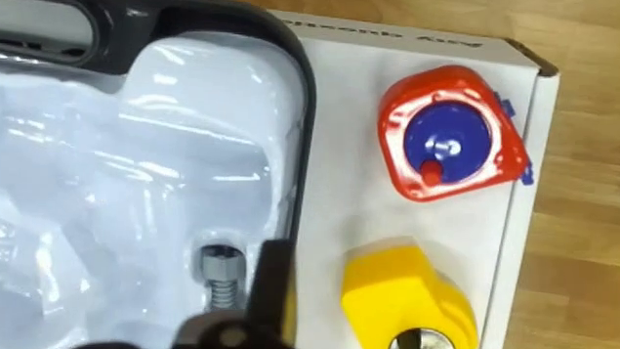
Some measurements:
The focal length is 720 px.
The scene depth at the point at column 318, row 238 is 34.5 centimetres.
The scene depth at the point at column 464, row 294 is 32.9 centimetres.
The scene depth at the point at column 212, row 179 is 30.3 centimetres.
The scene depth at the point at column 125, row 121 is 29.3 centimetres.
